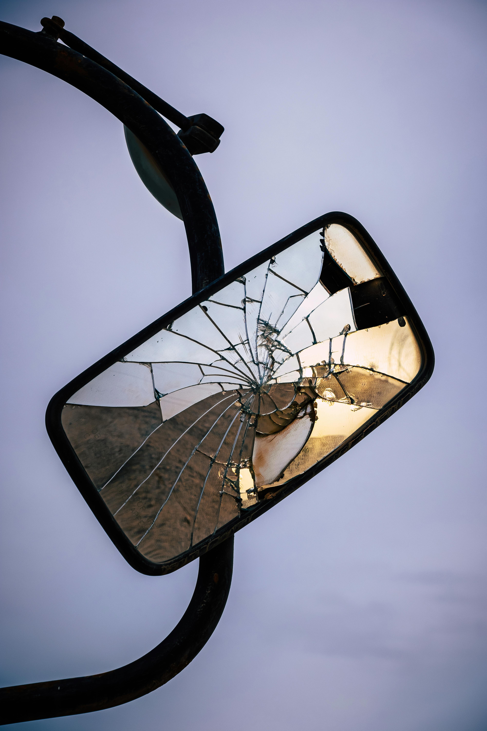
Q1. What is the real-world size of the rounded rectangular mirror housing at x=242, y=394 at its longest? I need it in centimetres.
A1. About 30.2 cm.

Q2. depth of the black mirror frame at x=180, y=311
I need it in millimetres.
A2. Maybe 352 mm.

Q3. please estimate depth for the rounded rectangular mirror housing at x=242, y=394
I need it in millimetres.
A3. Estimated at 375 mm.

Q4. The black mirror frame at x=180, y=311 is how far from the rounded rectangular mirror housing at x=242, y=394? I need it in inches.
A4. Straight line: 3.2 in.

